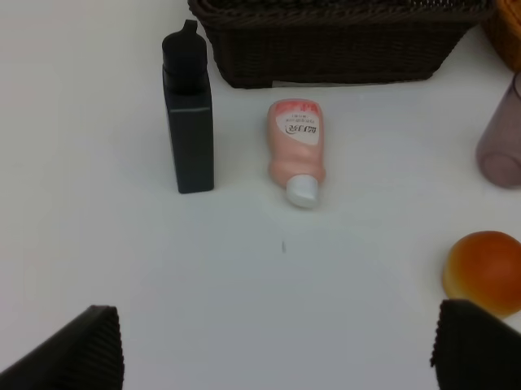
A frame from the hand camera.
| point-to-point distance the dark green pump bottle at (189, 122)–the dark brown basket at (342, 49) (cm) | 20.1 |
| the pink tube span across (cm) | 4.8 |
| the dark green pump bottle real width (cm) | 3.4 |
| the pink tube depth (cm) | 44.5 |
| range the pink tube at (297, 149) to the red-orange fruit at (484, 272) (cm) | 18.3 |
| the dark green pump bottle real-world length (cm) | 14.1 |
